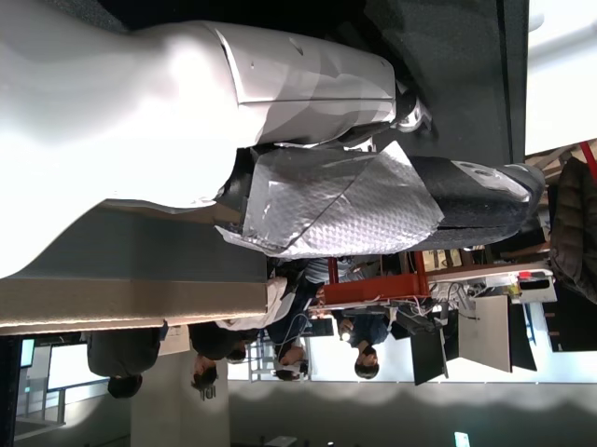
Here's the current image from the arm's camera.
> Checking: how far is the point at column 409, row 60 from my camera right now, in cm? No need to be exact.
Roughly 15 cm.
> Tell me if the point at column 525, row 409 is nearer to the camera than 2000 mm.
No.
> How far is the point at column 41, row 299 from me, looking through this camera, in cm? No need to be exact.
Roughly 19 cm.
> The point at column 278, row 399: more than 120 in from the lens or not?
Yes.
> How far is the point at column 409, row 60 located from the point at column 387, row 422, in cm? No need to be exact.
Roughly 422 cm.
